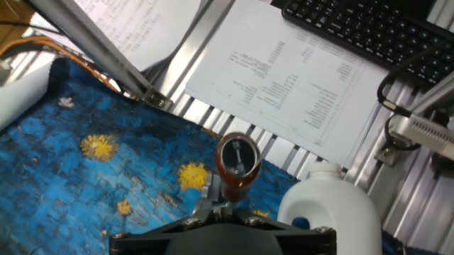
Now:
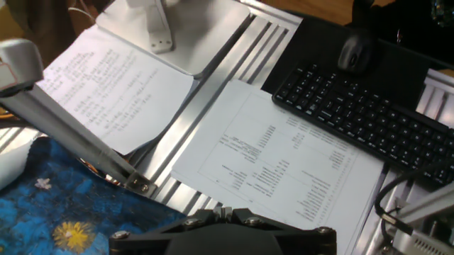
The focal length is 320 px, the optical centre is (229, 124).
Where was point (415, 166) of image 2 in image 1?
[421, 73]
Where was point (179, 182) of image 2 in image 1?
[193, 98]
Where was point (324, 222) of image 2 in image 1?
[329, 130]
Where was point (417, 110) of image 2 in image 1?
[428, 19]
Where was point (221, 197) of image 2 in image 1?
[233, 110]
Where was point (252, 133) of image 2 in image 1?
[262, 49]
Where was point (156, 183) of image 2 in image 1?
[171, 99]
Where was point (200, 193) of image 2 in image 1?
[213, 107]
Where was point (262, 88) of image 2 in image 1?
[271, 4]
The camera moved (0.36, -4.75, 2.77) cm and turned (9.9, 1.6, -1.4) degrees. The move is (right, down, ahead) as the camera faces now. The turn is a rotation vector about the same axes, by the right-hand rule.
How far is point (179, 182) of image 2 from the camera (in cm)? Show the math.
In image 1: (193, 98)
Lens distortion: small
Without the rotation = (193, 98) rotated by (-9.9, -1.6, 1.4) degrees = (184, 152)
Parallax in y = 152 - 182 = -30 px
Pixels from centre = 152 - 124 = 28 px
Depth = (focal length * move down - pixels from centre * move ahead) / parallax = (320 * (-4.75) - 28 * 2.77) / (-30) = (-1520 - 77.56) / (-30) = -1597.56 / (-30) = 53.3 cm
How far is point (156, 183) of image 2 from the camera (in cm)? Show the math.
In image 1: (171, 99)
Lens distortion: small
Without the rotation = (171, 99) rotated by (-9.9, -1.6, 1.4) degrees = (162, 153)
Parallax in y = 153 - 183 = -30 px
Pixels from centre = 153 - 124 = 29 px
Depth = (focal length * move down - pixels from centre * move ahead) / parallax = (320 * (-4.75) - 29 * 2.77) / (-30) = (-1520 - 80.33) / (-30) = -1600.33 / (-30) = 53.3 cm
